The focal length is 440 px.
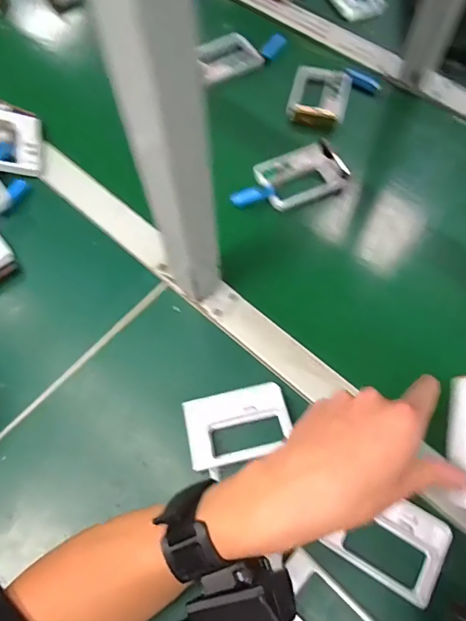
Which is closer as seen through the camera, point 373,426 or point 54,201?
point 373,426

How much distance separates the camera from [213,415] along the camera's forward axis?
1.361 feet

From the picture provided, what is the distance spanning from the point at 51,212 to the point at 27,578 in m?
0.378

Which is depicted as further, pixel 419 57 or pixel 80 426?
pixel 419 57

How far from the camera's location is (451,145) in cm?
62.6

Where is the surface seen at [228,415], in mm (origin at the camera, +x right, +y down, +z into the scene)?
(-4, 100, 418)

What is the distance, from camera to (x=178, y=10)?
0.222 metres

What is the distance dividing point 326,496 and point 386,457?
0.140 feet

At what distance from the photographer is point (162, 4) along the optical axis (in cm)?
21.1

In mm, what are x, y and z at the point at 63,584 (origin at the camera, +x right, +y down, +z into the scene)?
(-119, 192, 307)

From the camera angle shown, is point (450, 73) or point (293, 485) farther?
point (450, 73)

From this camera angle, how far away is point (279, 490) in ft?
0.823

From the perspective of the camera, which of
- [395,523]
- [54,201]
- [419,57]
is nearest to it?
[395,523]

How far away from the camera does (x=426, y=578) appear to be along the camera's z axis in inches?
14.31

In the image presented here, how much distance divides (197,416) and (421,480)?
0.204 meters

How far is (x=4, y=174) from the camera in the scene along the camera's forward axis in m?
0.546

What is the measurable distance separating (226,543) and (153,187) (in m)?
0.241

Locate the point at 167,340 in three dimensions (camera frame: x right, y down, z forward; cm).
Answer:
(-7.1, 3.3, 47.6)

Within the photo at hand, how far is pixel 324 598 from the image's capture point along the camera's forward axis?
0.370 metres

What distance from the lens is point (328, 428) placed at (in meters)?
0.269

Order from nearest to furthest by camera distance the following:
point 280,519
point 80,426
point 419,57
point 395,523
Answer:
1. point 280,519
2. point 395,523
3. point 80,426
4. point 419,57

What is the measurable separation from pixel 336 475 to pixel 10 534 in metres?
0.322

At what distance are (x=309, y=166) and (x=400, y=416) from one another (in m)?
0.384
